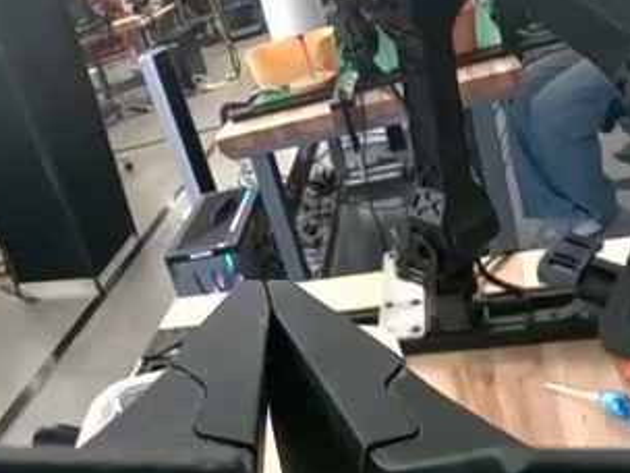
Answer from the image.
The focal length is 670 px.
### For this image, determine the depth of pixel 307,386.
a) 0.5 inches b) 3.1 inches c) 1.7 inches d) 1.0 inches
b) 3.1 inches

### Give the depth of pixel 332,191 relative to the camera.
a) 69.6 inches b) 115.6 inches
b) 115.6 inches

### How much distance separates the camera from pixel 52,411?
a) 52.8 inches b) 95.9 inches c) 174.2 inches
b) 95.9 inches

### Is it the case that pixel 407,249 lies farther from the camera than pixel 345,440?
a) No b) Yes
b) Yes

